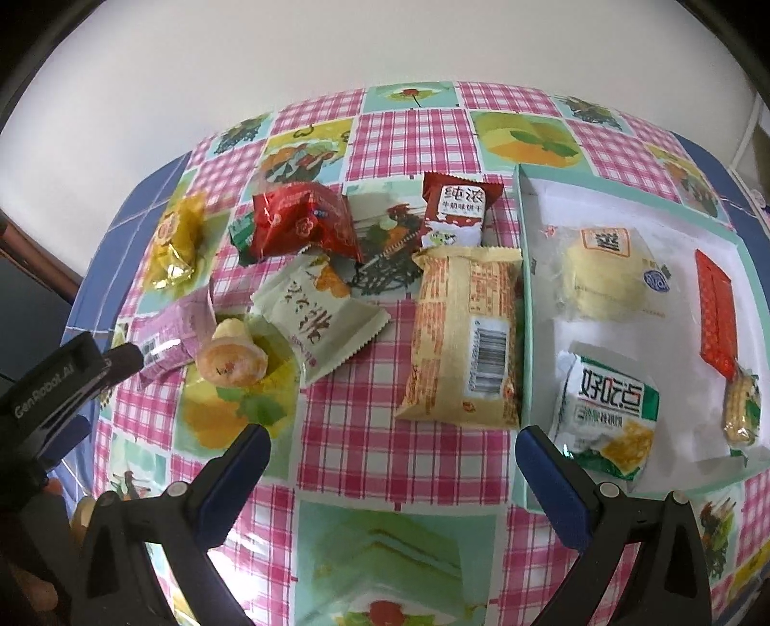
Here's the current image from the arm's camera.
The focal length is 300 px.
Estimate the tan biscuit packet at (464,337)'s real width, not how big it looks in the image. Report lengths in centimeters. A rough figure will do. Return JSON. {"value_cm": 6}
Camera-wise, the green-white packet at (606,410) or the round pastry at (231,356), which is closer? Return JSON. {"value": "green-white packet"}
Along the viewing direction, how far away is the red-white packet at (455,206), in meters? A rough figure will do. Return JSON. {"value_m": 0.18}
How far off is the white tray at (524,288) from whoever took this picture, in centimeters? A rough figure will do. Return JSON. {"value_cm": 15}
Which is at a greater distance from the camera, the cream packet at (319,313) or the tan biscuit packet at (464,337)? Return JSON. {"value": "cream packet"}
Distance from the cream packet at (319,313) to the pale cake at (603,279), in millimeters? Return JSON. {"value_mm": 163}
